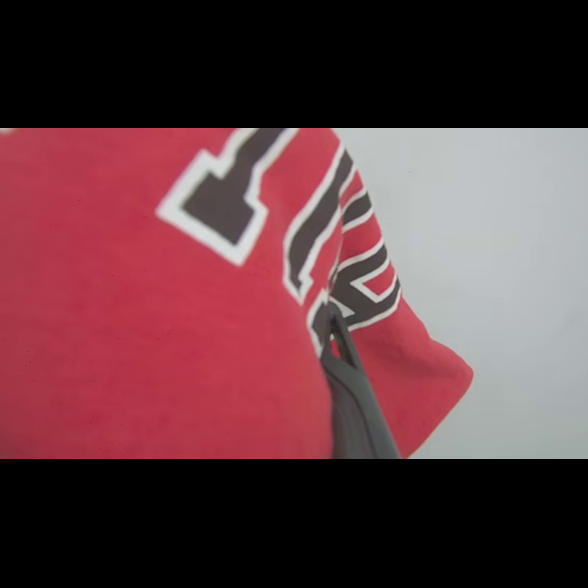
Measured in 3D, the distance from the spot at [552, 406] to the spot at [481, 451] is 14.7 centimeters.
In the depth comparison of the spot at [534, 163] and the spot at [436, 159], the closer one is the spot at [534, 163].
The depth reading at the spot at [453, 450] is 60.8 centimeters.
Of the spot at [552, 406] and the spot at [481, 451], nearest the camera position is the spot at [552, 406].
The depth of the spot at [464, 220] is 50.1 centimeters.
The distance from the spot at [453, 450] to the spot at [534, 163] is 47.9 centimeters.
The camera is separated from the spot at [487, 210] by 47.7 centimeters.
